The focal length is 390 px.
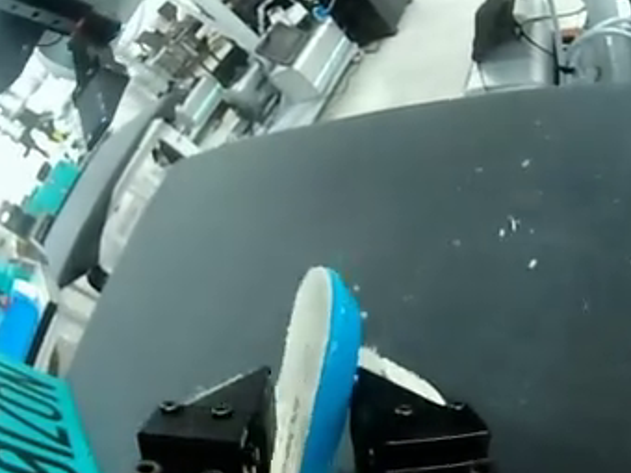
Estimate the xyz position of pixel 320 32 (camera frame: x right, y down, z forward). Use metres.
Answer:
(0.026, -1.048, 1.824)

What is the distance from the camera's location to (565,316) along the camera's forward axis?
139mm

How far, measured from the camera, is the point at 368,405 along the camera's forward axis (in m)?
0.09

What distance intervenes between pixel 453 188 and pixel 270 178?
0.19 metres

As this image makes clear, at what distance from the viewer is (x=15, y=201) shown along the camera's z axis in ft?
12.12

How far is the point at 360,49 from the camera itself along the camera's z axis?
2015 millimetres

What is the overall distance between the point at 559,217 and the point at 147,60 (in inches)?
162.01

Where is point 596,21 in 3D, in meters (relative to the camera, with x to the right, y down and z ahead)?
(0.662, -0.504, 0.639)

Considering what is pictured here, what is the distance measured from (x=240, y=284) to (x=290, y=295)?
6.2 cm

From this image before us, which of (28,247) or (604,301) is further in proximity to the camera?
(28,247)

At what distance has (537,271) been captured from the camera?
15.7 cm

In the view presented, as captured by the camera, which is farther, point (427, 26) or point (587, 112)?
point (427, 26)

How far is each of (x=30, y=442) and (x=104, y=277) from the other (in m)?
0.89

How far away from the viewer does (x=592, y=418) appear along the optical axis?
0.11 meters

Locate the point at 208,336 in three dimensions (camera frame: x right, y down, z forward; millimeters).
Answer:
(-84, 80, 297)

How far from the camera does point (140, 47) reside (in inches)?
132.67

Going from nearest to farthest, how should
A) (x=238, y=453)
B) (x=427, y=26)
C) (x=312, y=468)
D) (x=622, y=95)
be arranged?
(x=238, y=453), (x=312, y=468), (x=622, y=95), (x=427, y=26)

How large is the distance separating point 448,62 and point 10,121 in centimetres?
173.1

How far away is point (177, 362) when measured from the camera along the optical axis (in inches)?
12.08

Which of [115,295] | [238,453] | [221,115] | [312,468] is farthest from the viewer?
[221,115]

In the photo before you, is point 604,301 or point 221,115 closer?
point 604,301

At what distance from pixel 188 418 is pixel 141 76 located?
417.1 centimetres

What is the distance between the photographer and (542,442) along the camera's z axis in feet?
0.39
